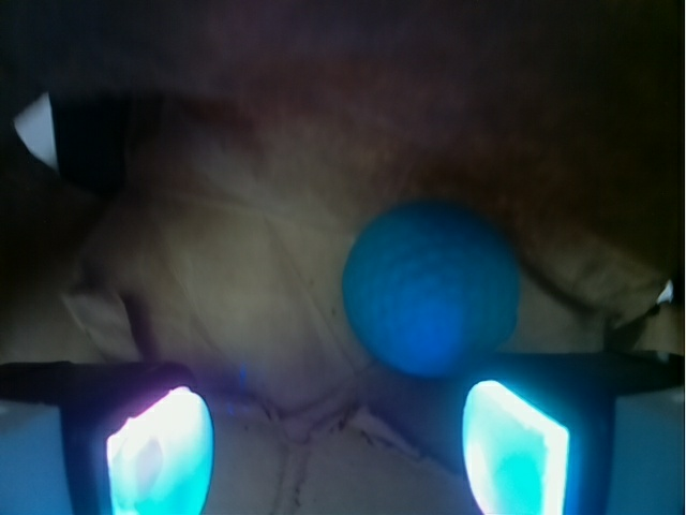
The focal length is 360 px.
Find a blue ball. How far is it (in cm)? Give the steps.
Location: (432, 276)
Edges: (389, 212), (468, 355)
Apparent size = sqrt((468 - 389)^2 + (355 - 212)^2) = 163 px
Real size ≈ 3.8 cm
Distance = focal length * real size / apparent size = 360 * 3.8 / 163 = 8.4 cm
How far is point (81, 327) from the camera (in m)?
0.094
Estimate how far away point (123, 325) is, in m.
0.095
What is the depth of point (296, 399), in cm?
9.6
